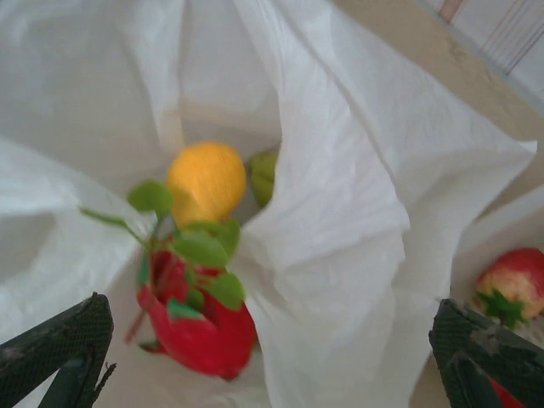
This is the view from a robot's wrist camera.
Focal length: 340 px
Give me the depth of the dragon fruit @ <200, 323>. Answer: 0.211 m
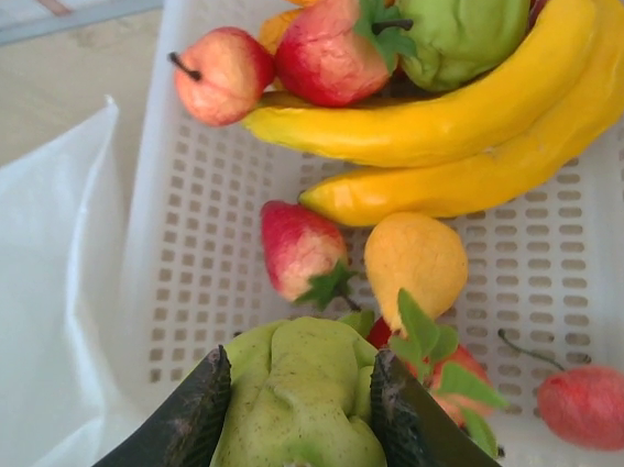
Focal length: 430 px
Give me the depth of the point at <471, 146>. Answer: 0.219 m
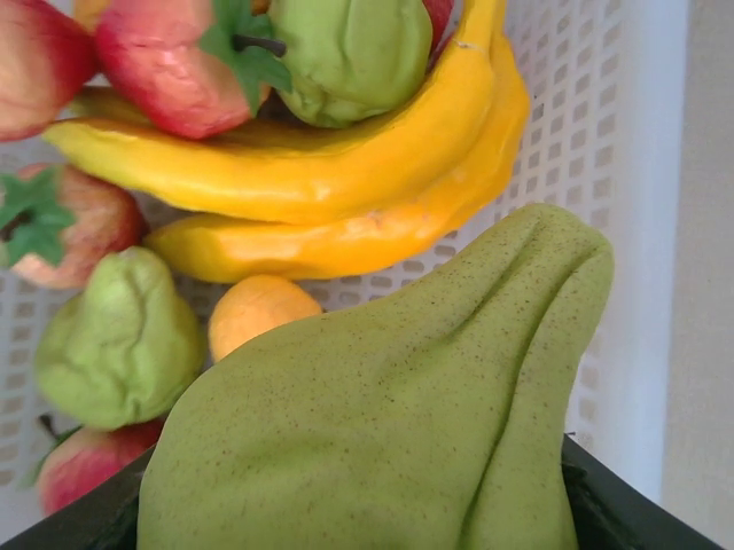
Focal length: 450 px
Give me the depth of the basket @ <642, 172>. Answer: 0.131 m
